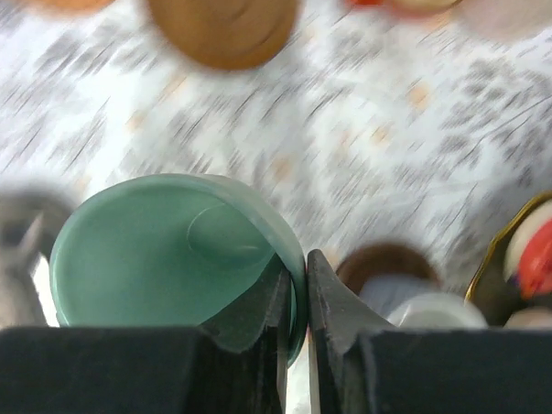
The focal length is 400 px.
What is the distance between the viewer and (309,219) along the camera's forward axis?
0.299 m

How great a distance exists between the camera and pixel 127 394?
0.032m

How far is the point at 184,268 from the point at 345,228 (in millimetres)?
154

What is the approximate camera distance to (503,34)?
28.5 cm

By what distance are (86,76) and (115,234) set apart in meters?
0.184

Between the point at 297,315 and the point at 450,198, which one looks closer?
the point at 297,315

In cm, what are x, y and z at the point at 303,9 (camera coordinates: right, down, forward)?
(2.0, -14.1, 28.1)

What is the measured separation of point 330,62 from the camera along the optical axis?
11.25 inches

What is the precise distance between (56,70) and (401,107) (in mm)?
247

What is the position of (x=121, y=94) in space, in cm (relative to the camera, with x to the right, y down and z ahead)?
(-10.9, -7.9, 28.6)

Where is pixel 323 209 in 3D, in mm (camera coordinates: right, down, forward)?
(37, 2, 298)

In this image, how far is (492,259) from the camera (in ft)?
0.876

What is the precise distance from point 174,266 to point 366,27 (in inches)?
8.64

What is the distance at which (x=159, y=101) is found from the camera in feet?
0.943

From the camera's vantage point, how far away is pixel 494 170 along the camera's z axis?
296mm

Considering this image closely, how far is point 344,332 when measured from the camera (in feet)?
0.240

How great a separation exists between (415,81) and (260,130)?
0.121 meters

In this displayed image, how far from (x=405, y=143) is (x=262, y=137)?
0.352 ft

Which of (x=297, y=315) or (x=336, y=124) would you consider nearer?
(x=297, y=315)

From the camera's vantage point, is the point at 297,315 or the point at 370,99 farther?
the point at 370,99

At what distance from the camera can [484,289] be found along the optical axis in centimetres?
27.3
